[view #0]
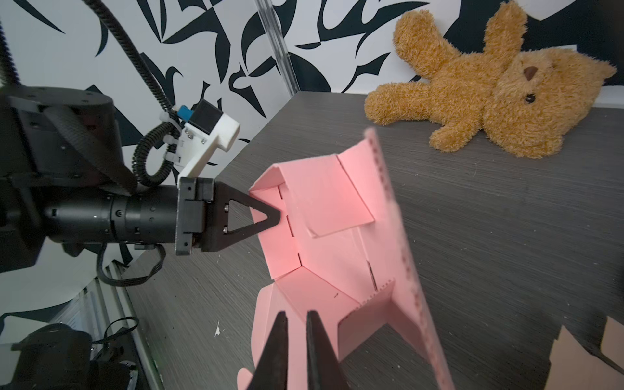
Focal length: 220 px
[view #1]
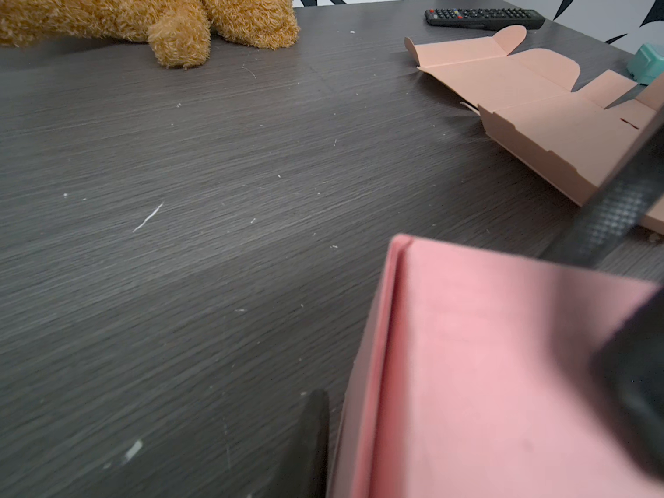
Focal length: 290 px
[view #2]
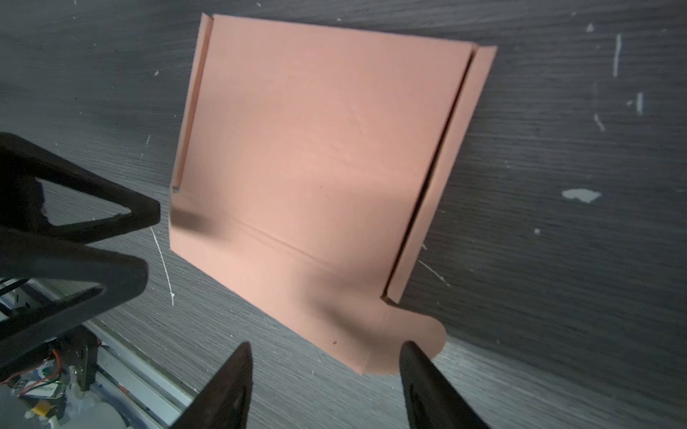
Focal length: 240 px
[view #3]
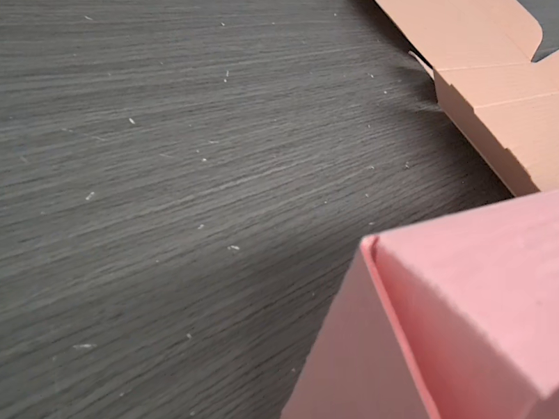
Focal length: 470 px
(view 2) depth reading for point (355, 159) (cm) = 10.8
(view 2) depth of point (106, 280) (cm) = 9.9
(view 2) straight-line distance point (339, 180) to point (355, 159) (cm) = 1.1
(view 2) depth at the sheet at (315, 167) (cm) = 11.6
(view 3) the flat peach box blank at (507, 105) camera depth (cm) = 33.8
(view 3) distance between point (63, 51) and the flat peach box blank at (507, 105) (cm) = 28.1
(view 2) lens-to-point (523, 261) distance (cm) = 11.9
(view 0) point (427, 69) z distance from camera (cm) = 41.0
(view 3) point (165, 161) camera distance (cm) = 21.7
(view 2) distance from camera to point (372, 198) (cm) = 10.6
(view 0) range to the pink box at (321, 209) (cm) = 11.4
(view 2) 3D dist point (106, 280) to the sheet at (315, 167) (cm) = 9.9
